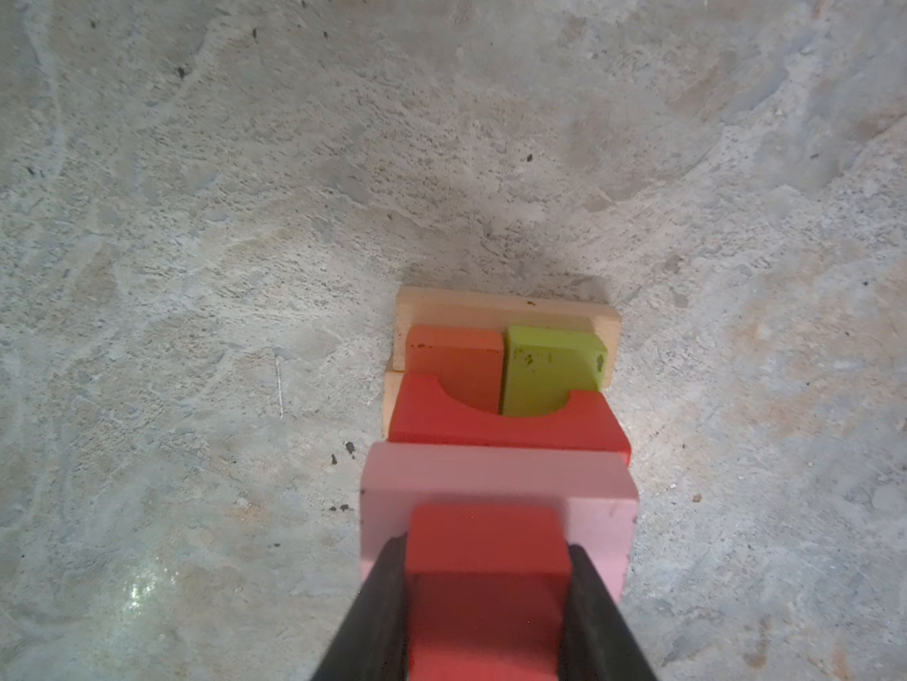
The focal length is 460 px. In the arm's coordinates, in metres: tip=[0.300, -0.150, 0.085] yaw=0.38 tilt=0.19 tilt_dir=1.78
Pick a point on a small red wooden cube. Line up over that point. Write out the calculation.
Small red wooden cube: at (484, 621)
Going straight down, the gripper lands at: (475, 563)
Gap right in the image ≈ 0.001 m
Gap up in the image ≈ 0.002 m
Image right, in the arm's axes = (cos(yaw), sin(yaw)) = (cos(0.38), sin(0.38)) = (0.929, 0.371)
Image up, in the arm's axes = (-sin(yaw), cos(yaw)) = (-0.371, 0.929)
Move = gap right * image right + gap up * image up = 0.001 * (0.929, 0.371) + 0.002 * (-0.371, 0.929) = (0.000, 0.002) m
Target = tip + move = (0.300, -0.150) + (0.000, 0.002) = (0.300, -0.148) m
Distance to move = sqrt(0.000^2 + 0.002^2) = 0.002 m
Lined up to begin with (within 0.02 m)? 0.002 < 0.02, so yes
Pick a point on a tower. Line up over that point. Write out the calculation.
Tower: at (501, 434)
Going straight down, the gripper lands at: (475, 563)
Gap right in the image ≈ 0.007 m
Gap up in the image ≈ 0.015 m
Image right, in the arm's axes = (cos(yaw), sin(yaw)) = (cos(0.38), sin(0.38)) = (0.929, 0.371)
Image up, in the arm's axes = (-sin(yaw), cos(yaw)) = (-0.371, 0.929)
Move = gap right * image right + gap up * image up = 0.007 * (0.929, 0.371) + 0.015 * (-0.371, 0.929) = (0.001, 0.017) m
Target = tip + move = (0.300, -0.150) + (0.001, 0.017) = (0.301, -0.133) m
Distance to move = sqrt(0.001^2 + 0.017^2) = 0.017 m
Lined up to begin with (within 0.02 m)? 0.017 < 0.02, so yes
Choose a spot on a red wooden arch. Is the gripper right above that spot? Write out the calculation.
Red wooden arch: at (593, 427)
Going straight down, the gripper lands at: (475, 563)
Gap right in the image ≈ 0.032 m
Gap up in the image ≈ 0.013 m
Image right, in the arm's axes = (cos(yaw), sin(yaw)) = (cos(0.38), sin(0.38)) = (0.929, 0.371)
Image up, in the arm's axes = (-sin(yaw), cos(yaw)) = (-0.371, 0.929)
Move = gap right * image right + gap up * image up = 0.032 * (0.929, 0.371) + 0.013 * (-0.371, 0.929) = (0.025, 0.024) m
Target = tip + move = (0.300, -0.150) + (0.025, 0.024) = (0.325, -0.126) m
Distance to move = sqrt(0.025^2 + 0.024^2) = 0.035 m
Lined up (within 0.02 m)? 0.035 >= 0.02, so no
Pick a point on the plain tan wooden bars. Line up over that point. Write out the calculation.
Plain tan wooden bars: at (501, 308)
Going straight down, the gripper lands at: (475, 563)
Gap right in the image ≈ 0.010 m
Gap up in the image ≈ 0.031 m
Image right, in the arm's axes = (cos(yaw), sin(yaw)) = (cos(0.38), sin(0.38)) = (0.929, 0.371)
Image up, in the arm's axes = (-sin(yaw), cos(yaw)) = (-0.371, 0.929)
Move = gap right * image right + gap up * image up = 0.010 * (0.929, 0.371) + 0.031 * (-0.371, 0.929) = (-0.002, 0.033) m
Target = tip + move = (0.300, -0.150) + (-0.002, 0.033) = (0.298, -0.117) m
Distance to move = sqrt((-0.002)^2 + 0.033^2) = 0.033 m
Lined up to begin with (within 0.02 m)? 0.033 >= 0.02, so no
